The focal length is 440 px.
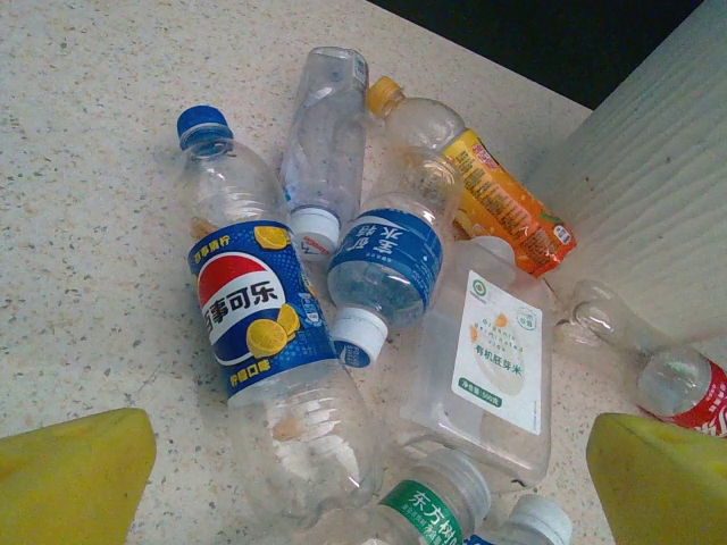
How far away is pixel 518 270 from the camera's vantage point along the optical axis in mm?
306

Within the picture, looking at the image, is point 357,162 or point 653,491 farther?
point 357,162

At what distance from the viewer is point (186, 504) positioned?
7.86 inches

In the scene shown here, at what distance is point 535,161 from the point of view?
0.50 meters

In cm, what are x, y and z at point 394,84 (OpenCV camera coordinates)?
(2.6, -15.5, 36.4)

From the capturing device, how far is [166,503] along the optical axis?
0.20 m

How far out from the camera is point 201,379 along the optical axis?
22.9cm

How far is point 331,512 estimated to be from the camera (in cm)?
18.6

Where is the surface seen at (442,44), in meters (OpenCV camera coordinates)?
(0.097, -0.279, 0.540)

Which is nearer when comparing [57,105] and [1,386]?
[1,386]

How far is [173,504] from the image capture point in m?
0.20

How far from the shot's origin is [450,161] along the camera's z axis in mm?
311

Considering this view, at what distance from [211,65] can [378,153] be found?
14.9 centimetres

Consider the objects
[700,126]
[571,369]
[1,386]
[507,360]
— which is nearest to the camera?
[1,386]

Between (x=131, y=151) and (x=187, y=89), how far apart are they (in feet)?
0.25

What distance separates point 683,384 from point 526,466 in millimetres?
185

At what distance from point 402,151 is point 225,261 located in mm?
208

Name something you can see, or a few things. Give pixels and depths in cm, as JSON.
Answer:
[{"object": "plastic bottles", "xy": [386, 267], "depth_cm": 24.3}, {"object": "Pepsi bottle", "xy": [264, 312], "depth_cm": 19.9}]
